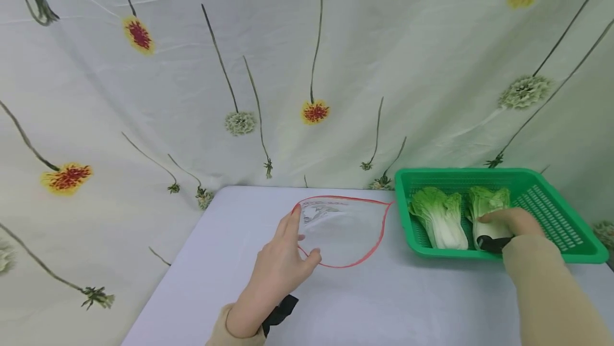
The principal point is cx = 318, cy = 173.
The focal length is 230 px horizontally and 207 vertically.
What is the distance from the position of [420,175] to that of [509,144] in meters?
0.21

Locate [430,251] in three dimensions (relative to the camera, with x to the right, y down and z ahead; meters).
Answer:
(0.227, 0.176, 0.471)

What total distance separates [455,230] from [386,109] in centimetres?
32.6

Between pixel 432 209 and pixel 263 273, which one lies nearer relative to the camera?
pixel 263 273

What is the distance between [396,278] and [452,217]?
20.4cm

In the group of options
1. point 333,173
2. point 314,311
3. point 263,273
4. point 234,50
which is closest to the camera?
point 263,273

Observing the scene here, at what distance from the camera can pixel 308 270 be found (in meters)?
0.32

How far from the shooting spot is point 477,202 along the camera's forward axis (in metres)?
0.58

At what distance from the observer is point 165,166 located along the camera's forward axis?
23.89 inches

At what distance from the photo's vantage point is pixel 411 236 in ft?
1.59

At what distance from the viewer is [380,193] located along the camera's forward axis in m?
0.72

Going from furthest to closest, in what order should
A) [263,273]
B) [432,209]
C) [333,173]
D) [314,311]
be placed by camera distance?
[333,173], [432,209], [314,311], [263,273]

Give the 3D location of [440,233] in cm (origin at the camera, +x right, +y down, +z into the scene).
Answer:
(26.7, 14.7, 51.0)

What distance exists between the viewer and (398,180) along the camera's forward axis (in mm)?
604

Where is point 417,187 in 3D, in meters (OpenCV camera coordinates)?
(0.269, 0.044, 0.636)

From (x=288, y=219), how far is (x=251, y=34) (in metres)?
0.36

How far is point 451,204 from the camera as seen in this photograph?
1.854ft

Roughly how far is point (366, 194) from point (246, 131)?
1.340 ft

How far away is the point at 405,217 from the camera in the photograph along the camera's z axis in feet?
1.72

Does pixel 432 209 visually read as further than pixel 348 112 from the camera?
Yes

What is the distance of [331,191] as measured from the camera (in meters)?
0.76

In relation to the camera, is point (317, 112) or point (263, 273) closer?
point (263, 273)

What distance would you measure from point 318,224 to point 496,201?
16.82 inches
